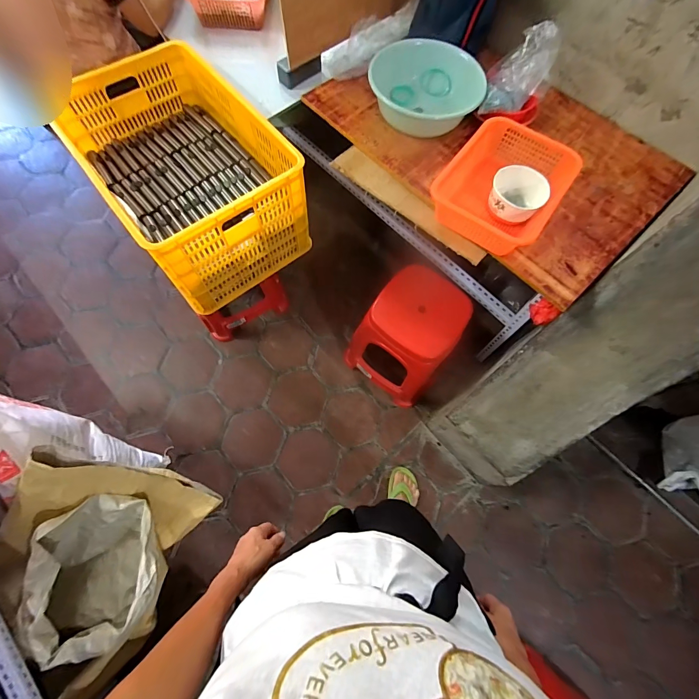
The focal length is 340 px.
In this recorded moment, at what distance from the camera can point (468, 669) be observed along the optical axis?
0.232 m

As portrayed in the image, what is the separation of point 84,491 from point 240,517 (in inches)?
19.77

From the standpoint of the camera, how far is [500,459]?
1.010m

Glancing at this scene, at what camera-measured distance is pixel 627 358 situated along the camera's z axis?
2.679 ft

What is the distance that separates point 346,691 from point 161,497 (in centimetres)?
98.2

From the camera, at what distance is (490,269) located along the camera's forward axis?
4.480ft

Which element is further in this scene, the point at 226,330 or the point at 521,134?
the point at 226,330

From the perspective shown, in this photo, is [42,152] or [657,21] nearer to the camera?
[657,21]

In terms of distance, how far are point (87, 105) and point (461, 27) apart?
3.275 feet

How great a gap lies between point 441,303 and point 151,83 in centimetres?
102.1

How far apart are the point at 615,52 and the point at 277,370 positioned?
139.3cm

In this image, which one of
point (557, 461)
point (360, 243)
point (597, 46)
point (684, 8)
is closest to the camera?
point (684, 8)

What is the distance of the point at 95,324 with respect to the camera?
1397 millimetres

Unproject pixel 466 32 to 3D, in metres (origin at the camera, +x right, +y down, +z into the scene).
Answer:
(0.306, -0.828, 0.897)

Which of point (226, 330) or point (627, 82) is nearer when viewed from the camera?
point (627, 82)

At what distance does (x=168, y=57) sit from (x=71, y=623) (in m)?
1.574

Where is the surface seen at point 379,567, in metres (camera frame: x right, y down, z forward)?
(0.036, 0.258, 0.406)

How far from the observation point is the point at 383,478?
125.5 cm

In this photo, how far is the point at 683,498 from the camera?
3.998ft

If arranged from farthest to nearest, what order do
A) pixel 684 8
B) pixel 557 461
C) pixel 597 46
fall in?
pixel 557 461 → pixel 597 46 → pixel 684 8

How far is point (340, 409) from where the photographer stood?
134.6 cm

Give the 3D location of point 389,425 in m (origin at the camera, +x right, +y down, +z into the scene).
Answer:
(0.156, 0.293, 1.327)

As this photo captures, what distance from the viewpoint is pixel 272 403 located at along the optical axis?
4.405ft
